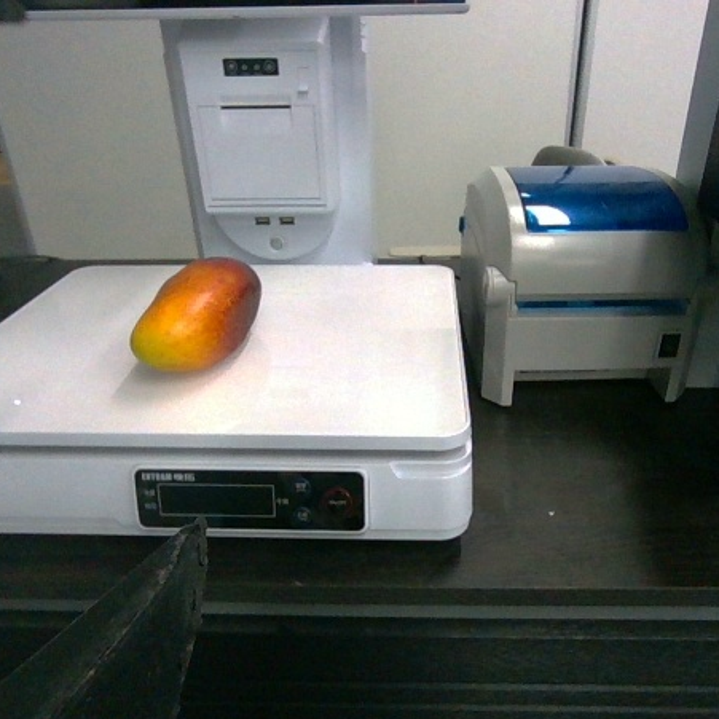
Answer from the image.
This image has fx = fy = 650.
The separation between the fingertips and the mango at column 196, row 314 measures 13.1 inches.
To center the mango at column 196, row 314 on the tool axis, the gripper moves 5.5 inches to the left and 3.3 inches down.
